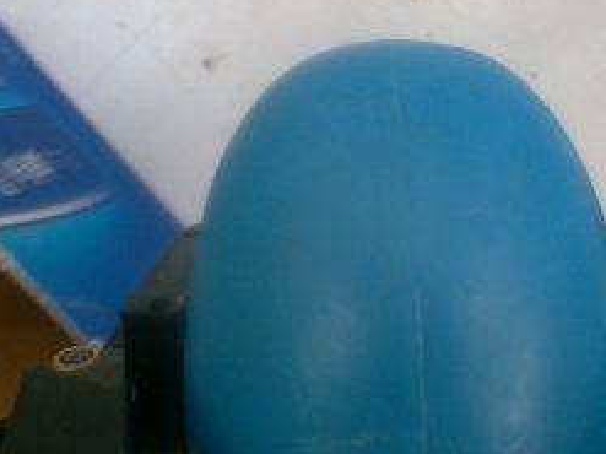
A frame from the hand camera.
What's the z-distance of point (123,298) from the camera?
Approx. 26.0 centimetres
What's the z-distance of point (158,185) from the camera?
Approx. 36.2 centimetres
What's the z-distance of point (455,430) from the camera?
Approx. 5.9 centimetres
What's the z-distance of point (413,251) from the camera?
Approx. 6.7 centimetres
